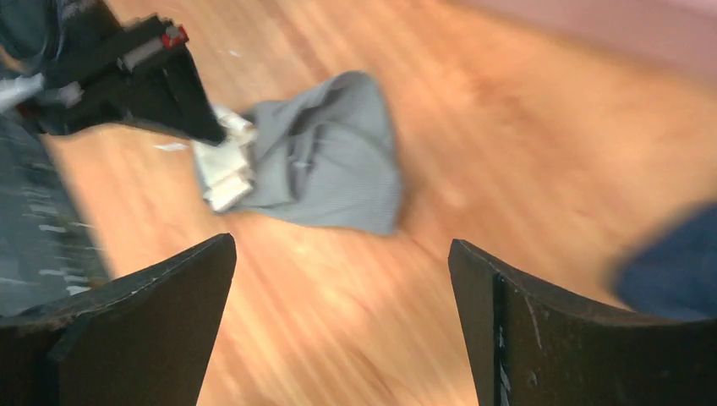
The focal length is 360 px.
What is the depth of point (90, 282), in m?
0.348
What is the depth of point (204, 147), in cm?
30.0
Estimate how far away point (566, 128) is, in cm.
27.0
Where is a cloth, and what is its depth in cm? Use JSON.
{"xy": [327, 173], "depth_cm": 29.7}
